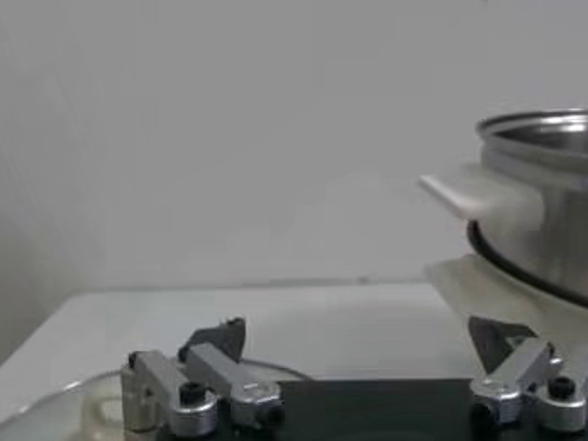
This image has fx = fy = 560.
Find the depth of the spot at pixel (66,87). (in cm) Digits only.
61.3
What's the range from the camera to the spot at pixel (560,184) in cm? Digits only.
26.0
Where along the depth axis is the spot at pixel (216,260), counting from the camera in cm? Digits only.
66.6
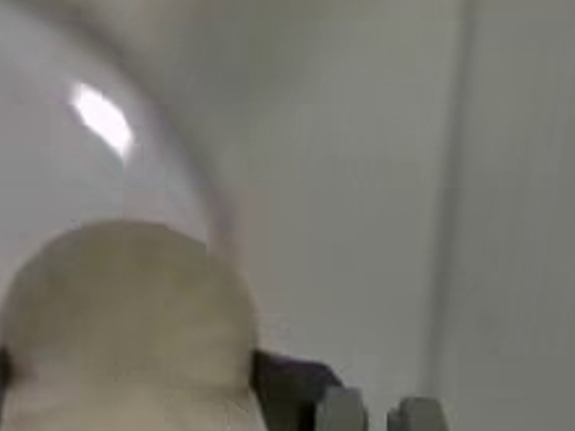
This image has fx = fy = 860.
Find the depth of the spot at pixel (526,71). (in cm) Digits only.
47.9
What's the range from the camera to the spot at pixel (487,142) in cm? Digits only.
50.0
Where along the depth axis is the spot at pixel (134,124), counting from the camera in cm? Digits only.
44.5
